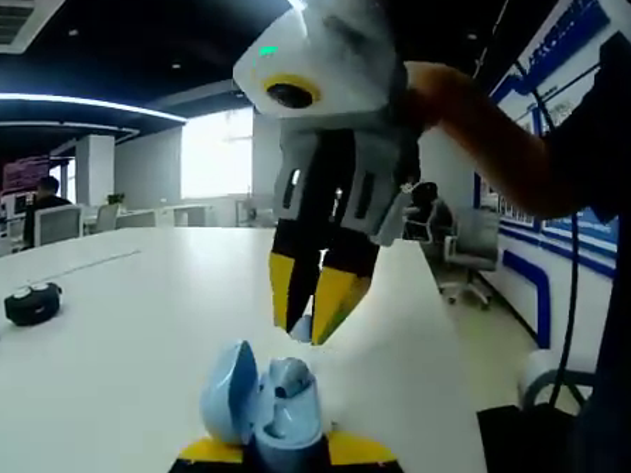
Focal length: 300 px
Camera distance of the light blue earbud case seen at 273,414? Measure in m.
Approx. 0.087 metres
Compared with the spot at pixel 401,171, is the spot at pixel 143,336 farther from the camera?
Yes
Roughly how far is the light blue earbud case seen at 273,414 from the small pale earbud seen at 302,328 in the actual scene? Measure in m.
Approx. 0.083 metres
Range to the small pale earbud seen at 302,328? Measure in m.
Approx. 0.170 metres
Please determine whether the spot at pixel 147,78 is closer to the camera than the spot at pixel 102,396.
No
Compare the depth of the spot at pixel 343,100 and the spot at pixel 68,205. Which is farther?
The spot at pixel 68,205
